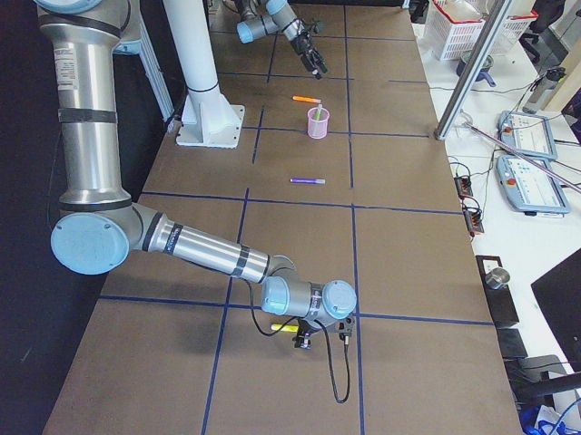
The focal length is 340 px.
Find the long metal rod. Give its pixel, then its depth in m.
(480, 132), 1.597 m
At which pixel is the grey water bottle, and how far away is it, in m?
(536, 96), 1.627 m
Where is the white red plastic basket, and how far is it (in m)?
(454, 28), 1.794 m
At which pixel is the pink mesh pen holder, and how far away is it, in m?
(317, 123), 1.411 m
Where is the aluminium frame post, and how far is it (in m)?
(495, 17), 1.027 m
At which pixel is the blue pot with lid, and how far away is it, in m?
(462, 62), 1.863 m
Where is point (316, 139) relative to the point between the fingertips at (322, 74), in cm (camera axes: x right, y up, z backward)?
-1.4, -22.3, -13.3
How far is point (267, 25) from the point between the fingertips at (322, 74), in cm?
28.6
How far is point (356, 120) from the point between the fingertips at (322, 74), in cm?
29.5
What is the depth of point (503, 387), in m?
0.90
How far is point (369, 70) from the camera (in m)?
1.75
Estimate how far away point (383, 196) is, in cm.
127.1
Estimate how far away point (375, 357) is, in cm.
94.0
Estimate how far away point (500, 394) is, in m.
0.89
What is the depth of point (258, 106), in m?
1.57
